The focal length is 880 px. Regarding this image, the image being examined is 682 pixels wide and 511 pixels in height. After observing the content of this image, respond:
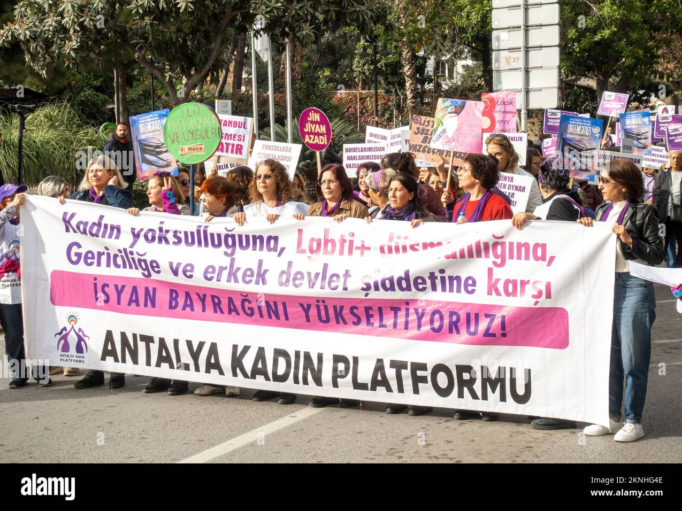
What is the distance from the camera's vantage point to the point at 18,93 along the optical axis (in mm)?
16865

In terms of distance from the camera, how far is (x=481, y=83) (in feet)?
135

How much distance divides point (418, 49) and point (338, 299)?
2468 cm

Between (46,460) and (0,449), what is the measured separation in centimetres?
46

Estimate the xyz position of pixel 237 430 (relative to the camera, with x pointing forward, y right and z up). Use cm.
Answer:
(582, -68, -116)

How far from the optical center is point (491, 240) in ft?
19.1

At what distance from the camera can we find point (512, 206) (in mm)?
7975

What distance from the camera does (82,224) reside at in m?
7.06

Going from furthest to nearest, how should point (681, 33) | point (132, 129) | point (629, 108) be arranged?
point (629, 108)
point (681, 33)
point (132, 129)

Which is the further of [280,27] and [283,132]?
[283,132]

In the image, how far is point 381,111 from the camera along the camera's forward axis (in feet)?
122

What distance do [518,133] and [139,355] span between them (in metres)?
6.33

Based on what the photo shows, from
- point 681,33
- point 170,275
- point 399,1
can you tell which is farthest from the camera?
point 681,33

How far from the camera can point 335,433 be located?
225 inches

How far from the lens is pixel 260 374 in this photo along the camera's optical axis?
6.42 meters

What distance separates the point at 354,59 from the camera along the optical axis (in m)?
41.8

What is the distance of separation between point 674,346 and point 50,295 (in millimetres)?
5665

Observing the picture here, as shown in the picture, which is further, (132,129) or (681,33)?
(681,33)

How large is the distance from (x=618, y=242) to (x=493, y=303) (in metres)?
0.88

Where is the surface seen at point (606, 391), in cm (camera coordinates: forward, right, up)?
(542, 164, -83)

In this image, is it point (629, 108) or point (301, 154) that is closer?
point (301, 154)

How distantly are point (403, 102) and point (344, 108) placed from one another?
153 inches

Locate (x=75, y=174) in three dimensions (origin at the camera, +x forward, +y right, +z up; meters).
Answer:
(17.68, -5.32, 1.63)
